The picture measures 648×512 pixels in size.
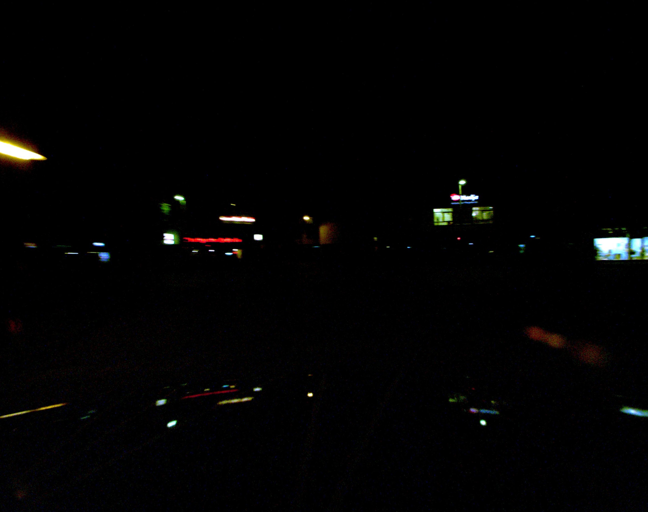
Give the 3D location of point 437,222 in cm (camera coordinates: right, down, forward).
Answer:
(1249, -396, 2529)

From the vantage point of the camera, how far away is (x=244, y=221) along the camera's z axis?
111 feet

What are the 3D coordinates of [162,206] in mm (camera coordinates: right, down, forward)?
(-16878, -5374, 23631)

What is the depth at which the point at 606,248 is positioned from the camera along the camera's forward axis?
23.8m

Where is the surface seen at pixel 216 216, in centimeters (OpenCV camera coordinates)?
(-1530, -581, 3187)

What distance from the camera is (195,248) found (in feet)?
101

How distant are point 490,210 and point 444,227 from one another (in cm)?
508

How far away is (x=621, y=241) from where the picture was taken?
23213 mm

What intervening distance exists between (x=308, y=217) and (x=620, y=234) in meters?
40.7

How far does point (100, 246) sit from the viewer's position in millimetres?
30690

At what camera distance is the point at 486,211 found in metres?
24.5

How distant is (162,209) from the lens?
78.8 ft

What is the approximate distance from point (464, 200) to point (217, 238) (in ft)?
103

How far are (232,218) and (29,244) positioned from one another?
29.7 meters

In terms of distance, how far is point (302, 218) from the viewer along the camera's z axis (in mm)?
49542

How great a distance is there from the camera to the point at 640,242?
22.8 metres
